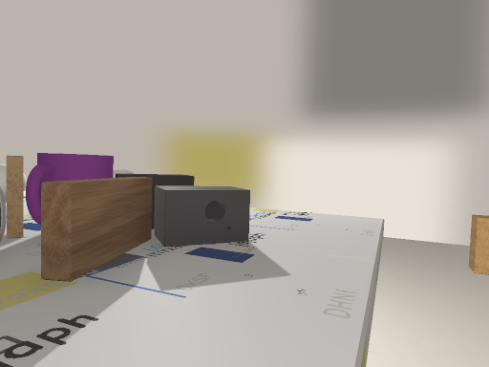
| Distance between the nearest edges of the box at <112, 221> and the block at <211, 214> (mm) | 7 |
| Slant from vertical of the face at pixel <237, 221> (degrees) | 0 |
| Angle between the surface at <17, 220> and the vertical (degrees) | 0 |
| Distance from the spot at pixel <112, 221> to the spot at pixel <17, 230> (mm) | 136 |
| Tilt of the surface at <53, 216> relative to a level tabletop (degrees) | 90 |
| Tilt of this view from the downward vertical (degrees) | 87 |
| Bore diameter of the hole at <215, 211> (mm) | 21 |
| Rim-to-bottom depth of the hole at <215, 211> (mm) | 18 |
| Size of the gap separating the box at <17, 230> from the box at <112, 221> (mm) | 100 |
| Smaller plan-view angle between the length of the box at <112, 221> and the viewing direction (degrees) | 7 |
